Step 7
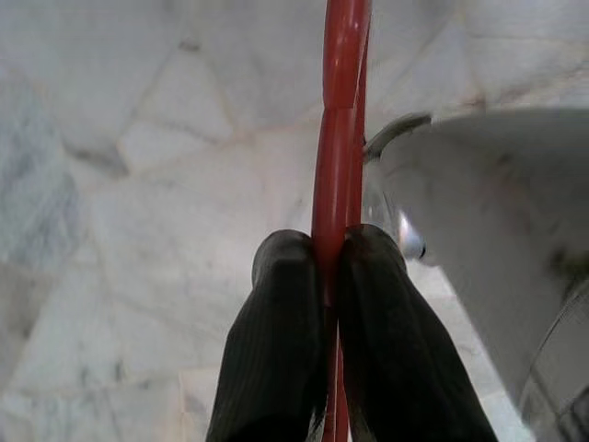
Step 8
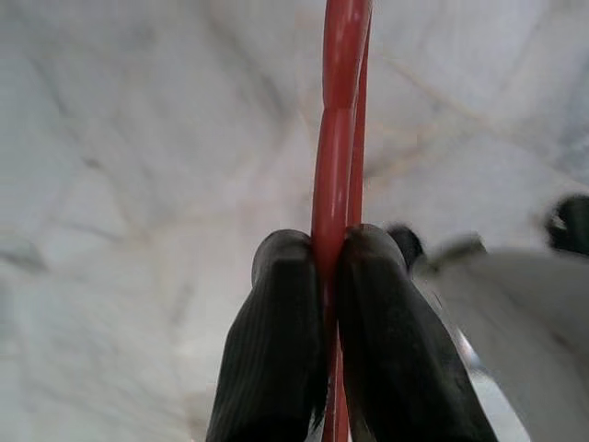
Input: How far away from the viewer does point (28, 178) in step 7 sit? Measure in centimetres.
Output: 65.8 cm
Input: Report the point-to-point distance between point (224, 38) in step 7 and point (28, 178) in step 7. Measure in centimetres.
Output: 43.1 cm
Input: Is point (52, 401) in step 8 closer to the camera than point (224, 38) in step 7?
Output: no
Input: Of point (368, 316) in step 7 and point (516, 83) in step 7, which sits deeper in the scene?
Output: point (516, 83) in step 7
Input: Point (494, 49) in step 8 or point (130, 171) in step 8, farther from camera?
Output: point (130, 171) in step 8
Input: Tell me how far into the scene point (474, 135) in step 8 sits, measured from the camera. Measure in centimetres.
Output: 59.4 cm
